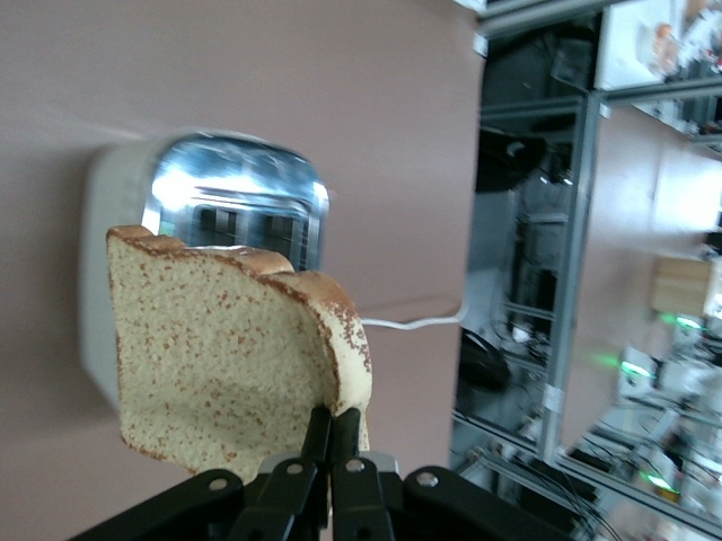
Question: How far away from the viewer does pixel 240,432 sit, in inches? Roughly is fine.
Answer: 7 inches

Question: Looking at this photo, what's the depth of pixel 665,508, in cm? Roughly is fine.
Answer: 126 centimeters

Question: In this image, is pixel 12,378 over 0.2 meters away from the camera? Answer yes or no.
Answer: Yes

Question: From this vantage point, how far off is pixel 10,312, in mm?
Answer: 385 millimeters

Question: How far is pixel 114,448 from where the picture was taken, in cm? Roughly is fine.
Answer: 46 centimeters

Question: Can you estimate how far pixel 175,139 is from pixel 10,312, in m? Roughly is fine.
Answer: 0.24 meters

